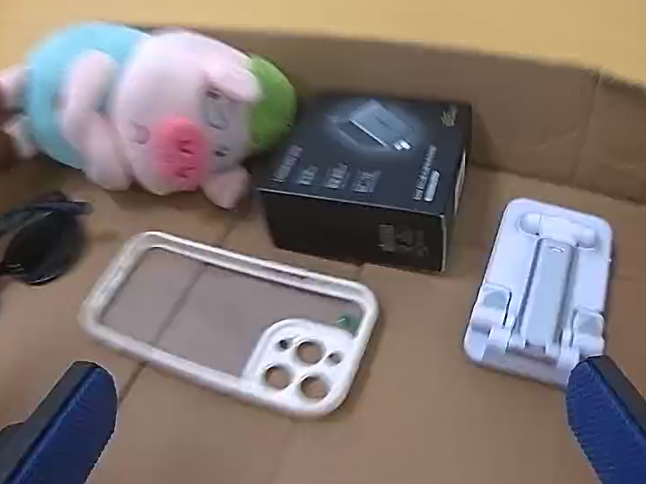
Locate a black carton with one point. It may not be in the frame, in which case answer "absent".

(370, 177)

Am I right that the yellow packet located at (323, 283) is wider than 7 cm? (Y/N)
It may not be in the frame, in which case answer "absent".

absent

At which pixel can you see a plush pig, and how far away, in cm? It may not be in the frame, in which case answer "absent".

(151, 110), 29.3 cm

Can you see a white phone stand? (Y/N)

Y

